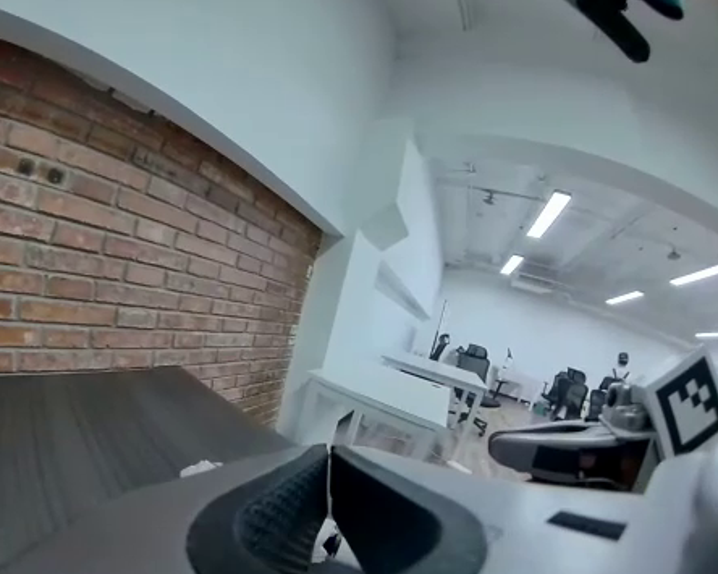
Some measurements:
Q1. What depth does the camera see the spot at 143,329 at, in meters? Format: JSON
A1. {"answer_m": 0.522}

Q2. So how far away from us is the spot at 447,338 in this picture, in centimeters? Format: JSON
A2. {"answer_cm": 398.5}

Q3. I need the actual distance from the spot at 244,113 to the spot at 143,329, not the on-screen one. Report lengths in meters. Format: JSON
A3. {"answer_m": 0.678}

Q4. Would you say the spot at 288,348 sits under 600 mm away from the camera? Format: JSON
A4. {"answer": false}

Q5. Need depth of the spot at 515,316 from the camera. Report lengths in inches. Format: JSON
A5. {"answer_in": 181.7}

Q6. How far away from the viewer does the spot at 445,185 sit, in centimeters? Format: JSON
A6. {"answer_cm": 339.1}

